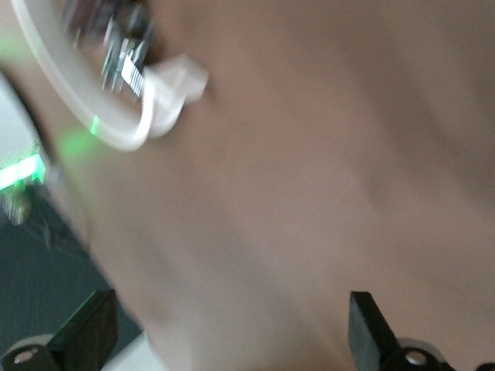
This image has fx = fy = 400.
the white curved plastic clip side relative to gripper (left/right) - Left.
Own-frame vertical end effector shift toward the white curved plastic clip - Up.
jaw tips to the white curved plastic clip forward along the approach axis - 53 mm.
